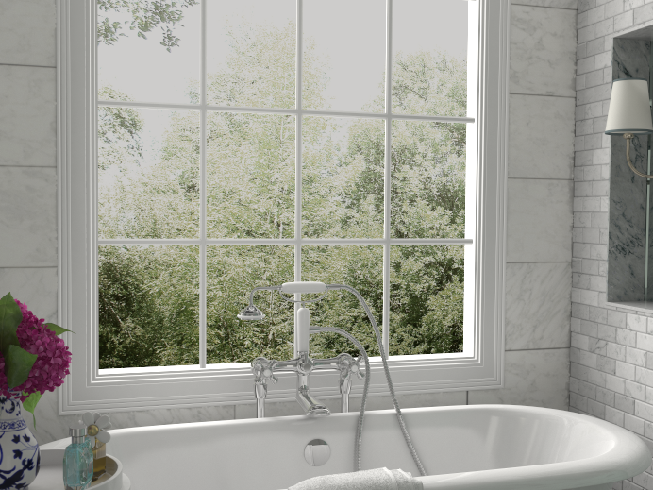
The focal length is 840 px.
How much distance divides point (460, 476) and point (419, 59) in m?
6.98

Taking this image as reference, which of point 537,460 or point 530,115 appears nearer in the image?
point 537,460

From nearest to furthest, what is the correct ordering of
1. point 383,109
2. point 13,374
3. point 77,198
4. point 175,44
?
point 13,374 → point 77,198 → point 175,44 → point 383,109

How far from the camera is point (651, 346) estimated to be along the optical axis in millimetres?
3147

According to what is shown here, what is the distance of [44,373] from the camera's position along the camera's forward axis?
192 centimetres

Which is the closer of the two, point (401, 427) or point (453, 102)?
point (401, 427)

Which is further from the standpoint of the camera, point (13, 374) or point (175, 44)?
point (175, 44)

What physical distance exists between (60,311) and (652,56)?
8.42 feet

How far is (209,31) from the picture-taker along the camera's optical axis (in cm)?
827

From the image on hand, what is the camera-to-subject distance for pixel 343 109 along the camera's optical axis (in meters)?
8.67

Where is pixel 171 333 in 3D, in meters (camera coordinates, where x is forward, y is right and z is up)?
(8.30, -1.52, -0.87)

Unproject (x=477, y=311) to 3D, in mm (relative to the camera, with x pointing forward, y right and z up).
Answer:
(3573, 652, -284)

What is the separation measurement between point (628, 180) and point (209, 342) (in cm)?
567

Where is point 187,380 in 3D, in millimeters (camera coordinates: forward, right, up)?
(3262, -537, -526)

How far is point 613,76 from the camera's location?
3.39m

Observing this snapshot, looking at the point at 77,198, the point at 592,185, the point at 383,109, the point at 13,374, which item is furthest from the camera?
the point at 383,109

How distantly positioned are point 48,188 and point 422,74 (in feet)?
20.8

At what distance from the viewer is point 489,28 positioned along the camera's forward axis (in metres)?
3.54

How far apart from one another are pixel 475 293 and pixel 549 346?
1.44ft

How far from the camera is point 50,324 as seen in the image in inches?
79.4

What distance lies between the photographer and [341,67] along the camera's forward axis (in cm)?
864

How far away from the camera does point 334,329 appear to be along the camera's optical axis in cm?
325

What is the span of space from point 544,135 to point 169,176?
17.2ft
